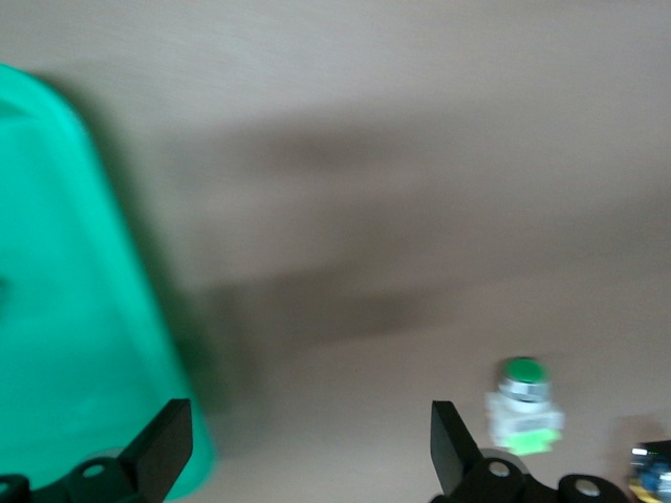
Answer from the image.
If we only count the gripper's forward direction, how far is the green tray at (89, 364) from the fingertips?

3.6 inches ahead.

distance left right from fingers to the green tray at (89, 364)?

Should be 5.9 inches left.

